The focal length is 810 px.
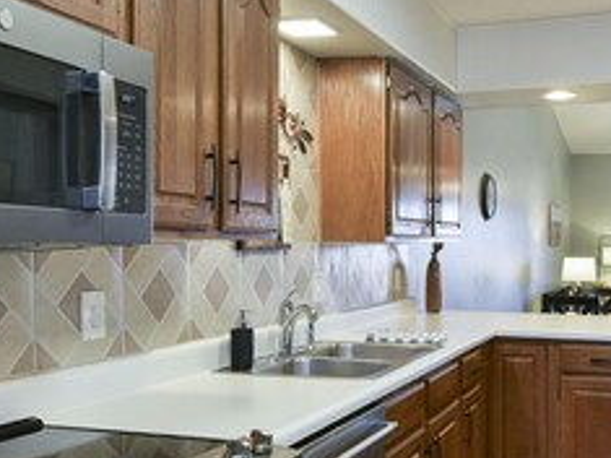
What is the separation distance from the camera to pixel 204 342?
2.50 meters

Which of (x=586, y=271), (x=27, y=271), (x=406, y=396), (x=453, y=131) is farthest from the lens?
(x=586, y=271)

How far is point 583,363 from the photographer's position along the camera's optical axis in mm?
3361

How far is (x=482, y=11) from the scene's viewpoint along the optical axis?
3.79 m

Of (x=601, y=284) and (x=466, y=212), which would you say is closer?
(x=466, y=212)

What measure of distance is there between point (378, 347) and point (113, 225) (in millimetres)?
1607

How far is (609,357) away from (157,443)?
2.33 metres

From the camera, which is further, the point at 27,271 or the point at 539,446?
the point at 539,446

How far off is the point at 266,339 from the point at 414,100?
4.57 feet

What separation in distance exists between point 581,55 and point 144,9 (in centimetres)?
257

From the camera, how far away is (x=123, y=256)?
2224 millimetres

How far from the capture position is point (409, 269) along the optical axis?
442 centimetres

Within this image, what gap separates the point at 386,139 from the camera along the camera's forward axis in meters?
3.26

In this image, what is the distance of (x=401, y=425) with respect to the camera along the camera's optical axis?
91.1 inches

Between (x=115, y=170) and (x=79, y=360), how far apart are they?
0.74 m

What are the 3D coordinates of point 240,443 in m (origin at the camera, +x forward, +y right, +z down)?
(1.48, -0.11, 0.39)

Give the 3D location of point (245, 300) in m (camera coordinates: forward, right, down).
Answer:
(2.80, -0.19, 0.25)

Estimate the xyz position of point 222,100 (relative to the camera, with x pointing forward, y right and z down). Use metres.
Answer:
(2.09, -0.19, -0.32)

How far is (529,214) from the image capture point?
8127mm

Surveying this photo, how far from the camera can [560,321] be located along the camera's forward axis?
3861 mm

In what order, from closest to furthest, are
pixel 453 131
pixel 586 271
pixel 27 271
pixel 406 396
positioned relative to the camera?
1. pixel 27 271
2. pixel 406 396
3. pixel 453 131
4. pixel 586 271

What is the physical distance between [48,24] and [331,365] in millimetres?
1669

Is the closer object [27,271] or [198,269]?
[27,271]
